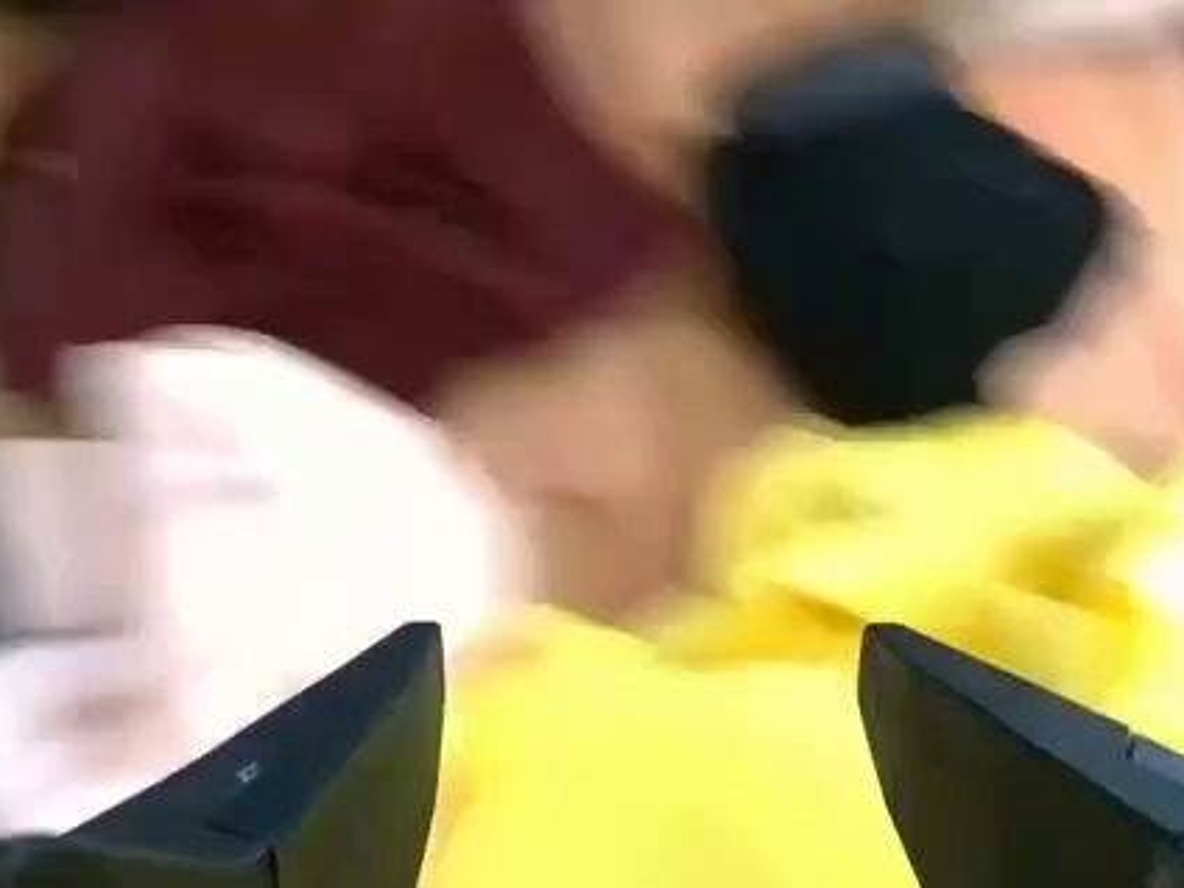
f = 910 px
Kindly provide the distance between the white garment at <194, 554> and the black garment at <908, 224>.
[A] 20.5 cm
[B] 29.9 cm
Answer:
[A]
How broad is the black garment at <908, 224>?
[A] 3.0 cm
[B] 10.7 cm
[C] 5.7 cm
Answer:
[B]
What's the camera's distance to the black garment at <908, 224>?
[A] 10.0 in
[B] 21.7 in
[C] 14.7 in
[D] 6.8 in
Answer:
[A]
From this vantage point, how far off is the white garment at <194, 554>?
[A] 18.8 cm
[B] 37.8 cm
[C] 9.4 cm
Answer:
[A]
